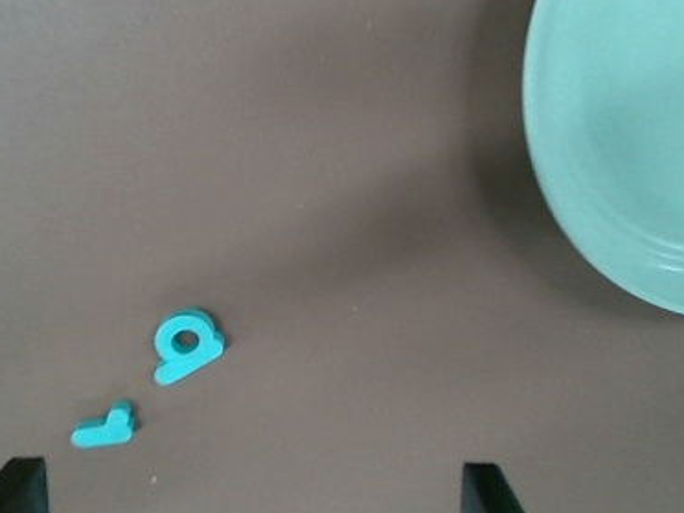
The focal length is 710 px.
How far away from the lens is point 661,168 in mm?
282

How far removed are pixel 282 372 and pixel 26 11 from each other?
0.17 m

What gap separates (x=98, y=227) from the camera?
0.28m

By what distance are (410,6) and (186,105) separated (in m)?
0.09

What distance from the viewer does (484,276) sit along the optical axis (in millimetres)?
297

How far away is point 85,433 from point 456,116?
0.655 ft

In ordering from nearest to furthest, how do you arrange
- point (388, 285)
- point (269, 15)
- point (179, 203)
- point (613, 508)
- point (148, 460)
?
point (269, 15), point (179, 203), point (388, 285), point (148, 460), point (613, 508)

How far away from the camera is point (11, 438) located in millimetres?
305

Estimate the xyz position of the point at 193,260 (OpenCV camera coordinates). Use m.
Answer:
(-0.060, 0.001, 0.283)

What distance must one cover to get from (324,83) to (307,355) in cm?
11.4

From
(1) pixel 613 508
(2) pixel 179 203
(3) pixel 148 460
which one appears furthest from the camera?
(1) pixel 613 508

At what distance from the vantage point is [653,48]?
0.27 meters

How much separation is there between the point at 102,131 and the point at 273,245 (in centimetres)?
7.9

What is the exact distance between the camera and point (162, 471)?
318mm

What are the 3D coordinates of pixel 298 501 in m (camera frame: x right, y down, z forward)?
(-0.020, 0.111, 0.329)

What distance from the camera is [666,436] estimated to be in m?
0.33

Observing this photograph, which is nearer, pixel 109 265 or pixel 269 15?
pixel 269 15

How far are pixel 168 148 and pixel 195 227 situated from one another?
0.03m

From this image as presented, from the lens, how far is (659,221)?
28.9 cm

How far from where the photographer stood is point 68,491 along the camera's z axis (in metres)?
0.32

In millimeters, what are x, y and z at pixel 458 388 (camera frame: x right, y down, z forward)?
(50, 57, 315)

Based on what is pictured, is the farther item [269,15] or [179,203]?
[179,203]

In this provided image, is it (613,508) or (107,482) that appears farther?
(613,508)
